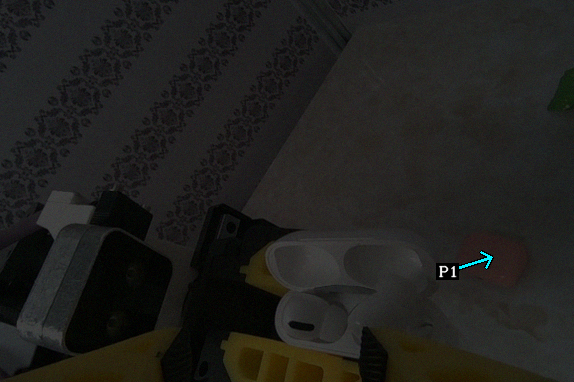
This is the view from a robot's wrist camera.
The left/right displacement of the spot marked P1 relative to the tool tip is 0.202 m right.
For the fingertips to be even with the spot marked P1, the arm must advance 0.229 m.
